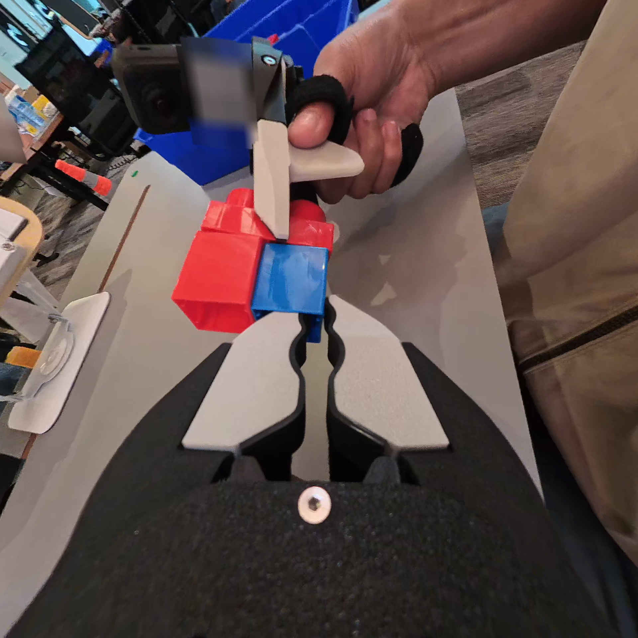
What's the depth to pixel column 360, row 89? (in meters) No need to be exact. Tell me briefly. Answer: The camera sees pixel column 360, row 89 at a depth of 0.17 m.
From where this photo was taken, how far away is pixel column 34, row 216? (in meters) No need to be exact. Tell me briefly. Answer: Measured from the camera, pixel column 34, row 216 is 0.37 m away.
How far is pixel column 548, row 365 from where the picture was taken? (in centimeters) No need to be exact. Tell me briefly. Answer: Along the camera's viewing axis, pixel column 548, row 365 is 22 cm out.
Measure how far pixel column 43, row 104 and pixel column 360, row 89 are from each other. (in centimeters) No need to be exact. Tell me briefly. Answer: The estimated distance from pixel column 360, row 89 to pixel column 43, row 104 is 318 cm.
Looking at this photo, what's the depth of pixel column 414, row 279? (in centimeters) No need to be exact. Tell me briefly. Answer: Pixel column 414, row 279 appears at a camera distance of 21 cm.
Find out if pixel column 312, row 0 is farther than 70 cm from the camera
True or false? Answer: false
